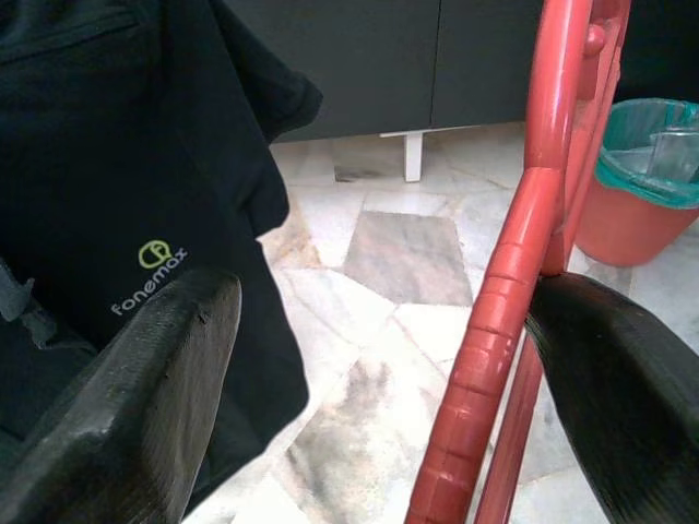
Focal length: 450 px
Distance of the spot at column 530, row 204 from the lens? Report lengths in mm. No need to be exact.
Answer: 79 mm from the camera.
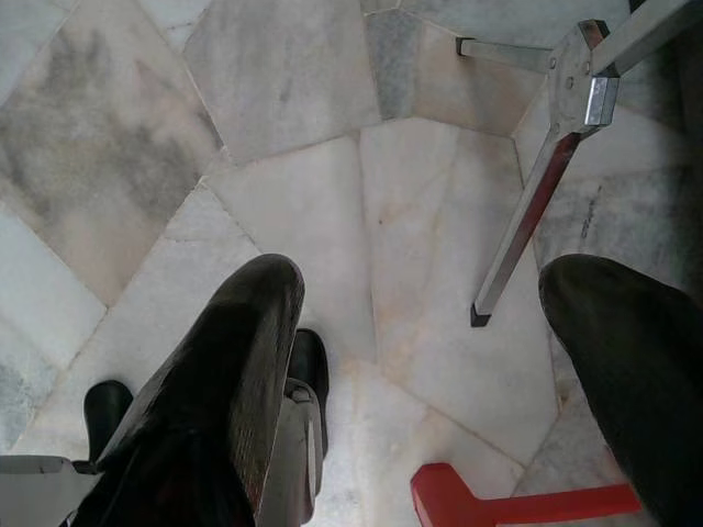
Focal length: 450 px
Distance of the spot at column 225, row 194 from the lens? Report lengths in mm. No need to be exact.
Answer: 645 mm from the camera.
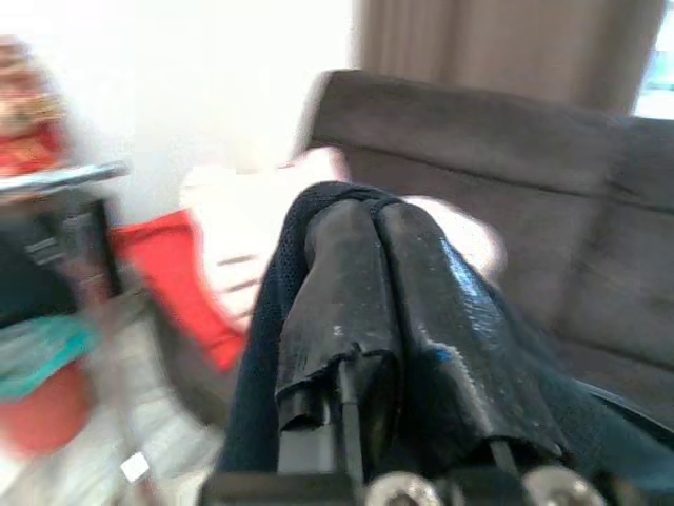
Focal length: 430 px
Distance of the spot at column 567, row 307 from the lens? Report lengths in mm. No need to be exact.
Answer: 906 mm from the camera.
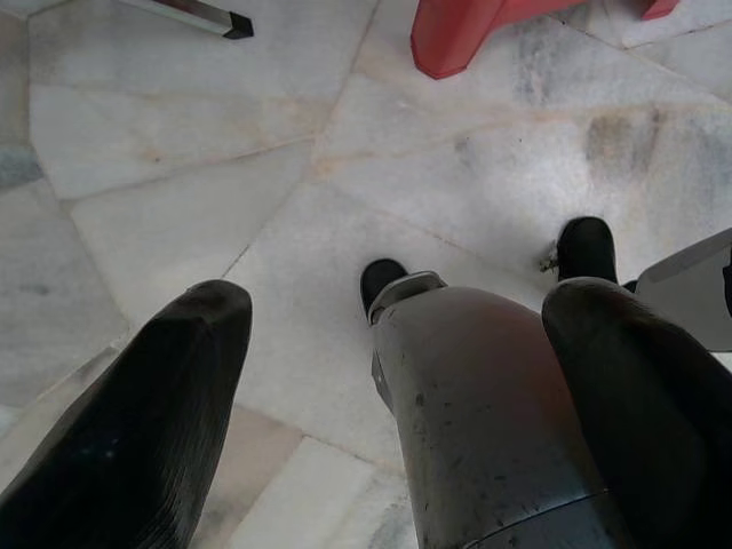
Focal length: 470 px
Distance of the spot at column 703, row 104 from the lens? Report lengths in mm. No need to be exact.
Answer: 602 mm from the camera.
